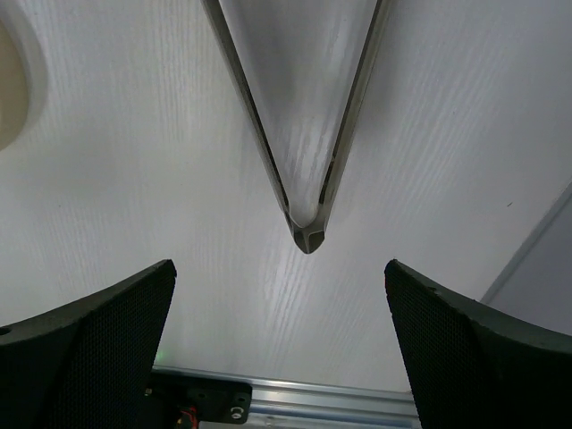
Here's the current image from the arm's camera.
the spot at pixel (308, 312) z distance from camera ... 28.0 centimetres
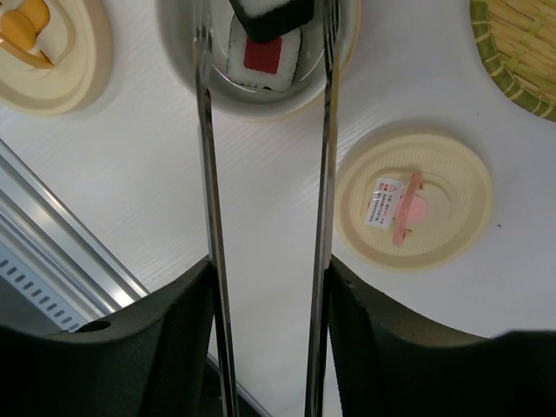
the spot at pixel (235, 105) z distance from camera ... 20.9 centimetres
